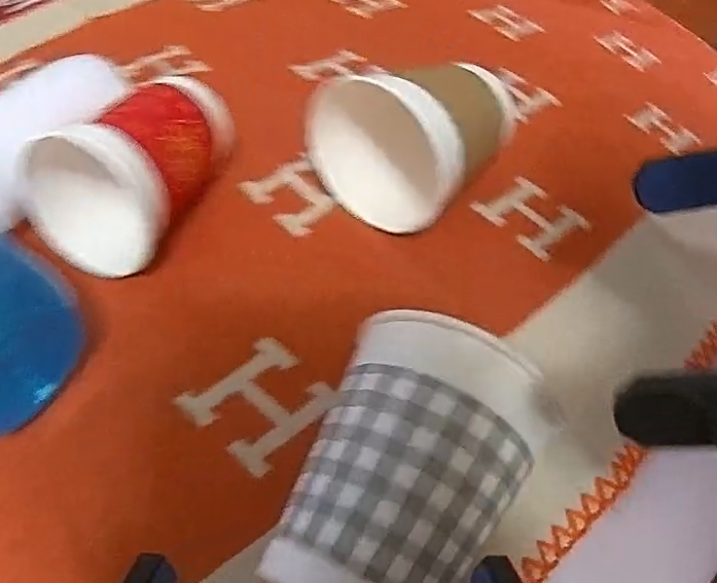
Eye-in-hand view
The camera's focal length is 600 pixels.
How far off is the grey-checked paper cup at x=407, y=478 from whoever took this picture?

About 15 cm

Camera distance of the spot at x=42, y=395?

About 20 cm

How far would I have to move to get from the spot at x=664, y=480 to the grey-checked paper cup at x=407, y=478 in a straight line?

About 15 cm

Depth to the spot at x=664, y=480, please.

About 23 cm

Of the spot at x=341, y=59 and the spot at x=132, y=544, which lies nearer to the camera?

The spot at x=132, y=544

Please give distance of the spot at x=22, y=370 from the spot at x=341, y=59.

About 28 cm

